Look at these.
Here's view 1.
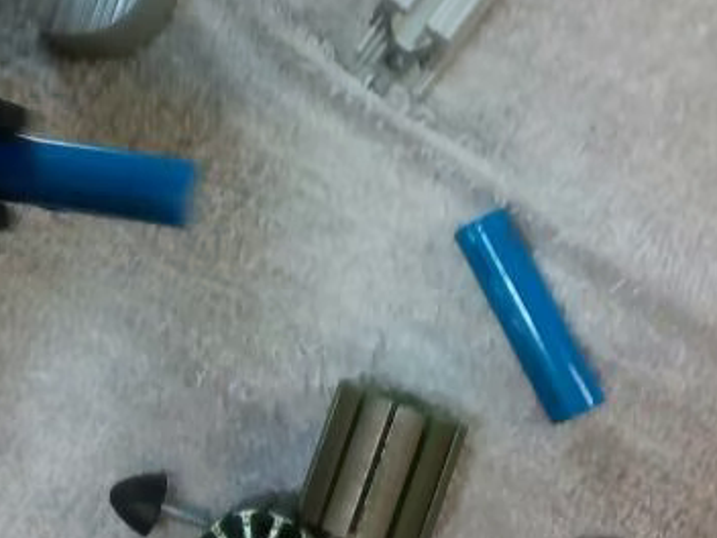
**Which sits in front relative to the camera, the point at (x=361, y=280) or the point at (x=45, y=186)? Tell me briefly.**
The point at (x=45, y=186) is closer to the camera.

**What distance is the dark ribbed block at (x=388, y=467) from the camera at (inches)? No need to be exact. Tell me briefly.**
About 14 inches from the camera.

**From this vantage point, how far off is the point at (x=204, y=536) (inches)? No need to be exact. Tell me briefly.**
The camera is 14 inches from the point at (x=204, y=536).

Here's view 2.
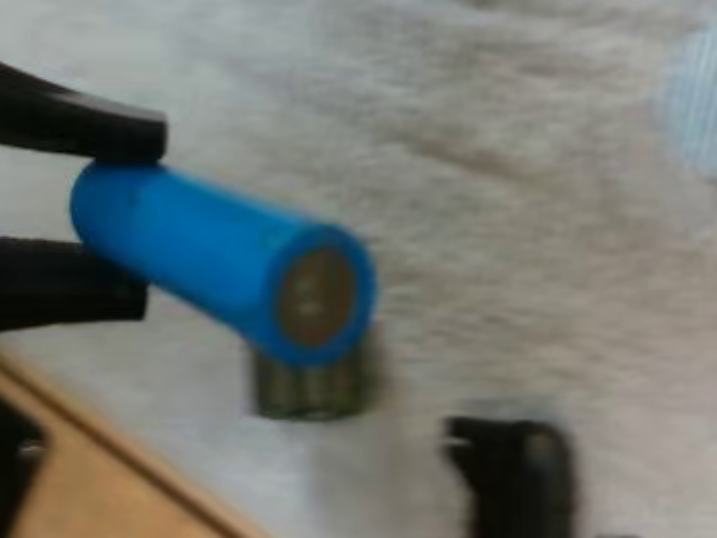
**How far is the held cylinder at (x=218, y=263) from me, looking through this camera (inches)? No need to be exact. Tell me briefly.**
The held cylinder at (x=218, y=263) sits about 6 inches away.

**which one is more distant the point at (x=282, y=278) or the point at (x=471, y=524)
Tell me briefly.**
The more distant is the point at (x=471, y=524).

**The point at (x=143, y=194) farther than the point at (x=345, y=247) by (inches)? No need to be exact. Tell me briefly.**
Around 1 inch deeper.

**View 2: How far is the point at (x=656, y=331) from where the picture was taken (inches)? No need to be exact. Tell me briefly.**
The point at (x=656, y=331) sits about 15 inches away.

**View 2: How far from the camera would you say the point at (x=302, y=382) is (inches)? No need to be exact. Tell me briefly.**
Estimated at 16 inches.

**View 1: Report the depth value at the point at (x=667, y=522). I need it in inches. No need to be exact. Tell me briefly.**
Its depth is about 15 inches.

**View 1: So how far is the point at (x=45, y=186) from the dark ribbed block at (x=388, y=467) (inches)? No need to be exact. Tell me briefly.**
Straight line: 5 inches.

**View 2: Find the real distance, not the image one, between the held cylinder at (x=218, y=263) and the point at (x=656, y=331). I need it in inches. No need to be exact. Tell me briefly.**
About 10 inches apart.

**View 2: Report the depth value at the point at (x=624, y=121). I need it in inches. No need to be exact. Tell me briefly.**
Estimated at 16 inches.

